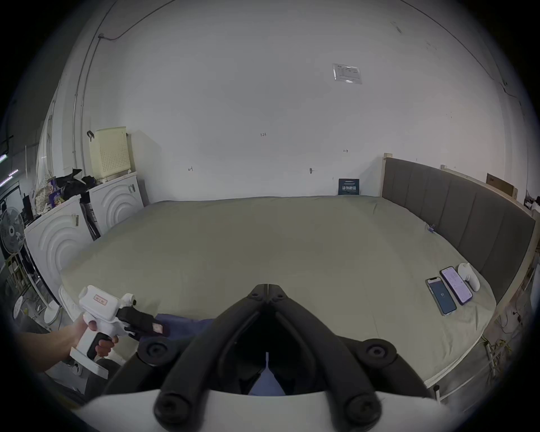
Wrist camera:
Need depth of the spot at pixel (211, 198) from the camera. (Unit: m) Round it.
=> 1.27m.
Need depth of the spot at pixel (229, 189) from the camera. (Unit: m) Round it.
=> 1.23m.
Need depth of the spot at pixel (227, 129) from the camera. (Unit: m) Round it.
=> 1.05m.
Need depth of the spot at pixel (405, 162) from the camera. (Unit: m) Round it.
=> 0.72m.
Need depth of the spot at pixel (337, 283) from the camera. (Unit: m) Round it.
=> 0.39m.
